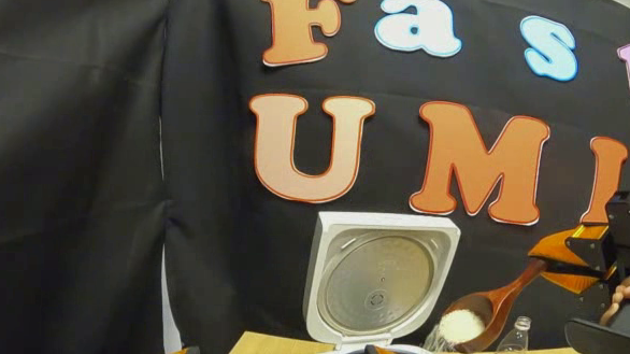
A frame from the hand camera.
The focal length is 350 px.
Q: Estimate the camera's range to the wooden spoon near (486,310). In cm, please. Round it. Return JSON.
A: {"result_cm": 35}
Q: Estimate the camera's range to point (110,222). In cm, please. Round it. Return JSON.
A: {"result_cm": 73}
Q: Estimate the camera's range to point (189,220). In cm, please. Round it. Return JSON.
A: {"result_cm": 96}
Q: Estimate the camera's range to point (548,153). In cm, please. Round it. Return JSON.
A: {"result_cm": 78}
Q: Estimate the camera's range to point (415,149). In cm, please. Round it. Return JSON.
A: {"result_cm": 84}
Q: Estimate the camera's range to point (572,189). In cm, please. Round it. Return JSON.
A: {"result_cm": 77}
